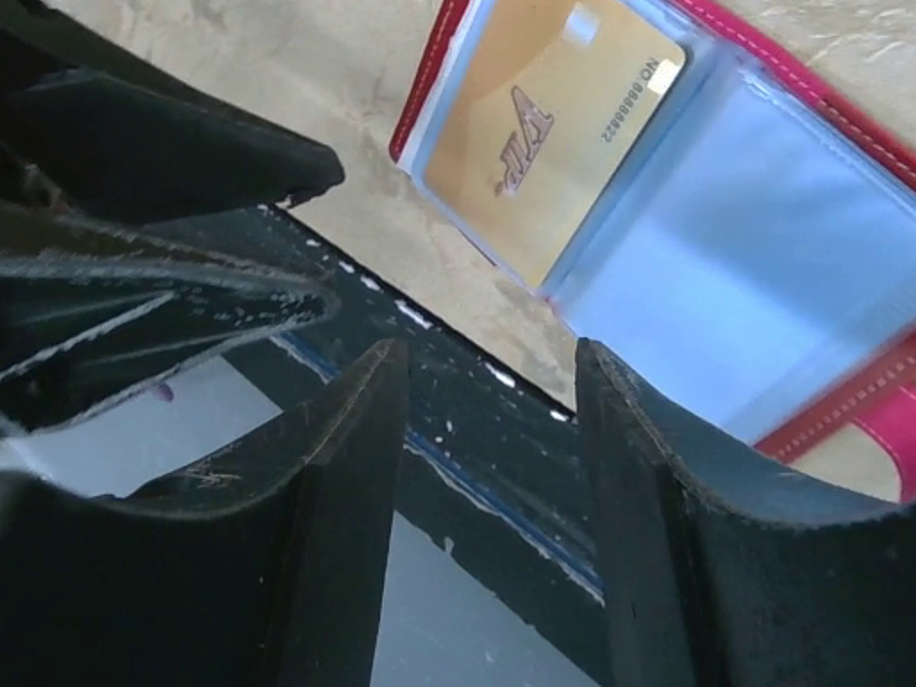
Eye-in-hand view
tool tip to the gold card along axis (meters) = 0.07
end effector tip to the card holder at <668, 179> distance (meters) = 0.07
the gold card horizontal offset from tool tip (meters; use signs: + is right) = 0.02
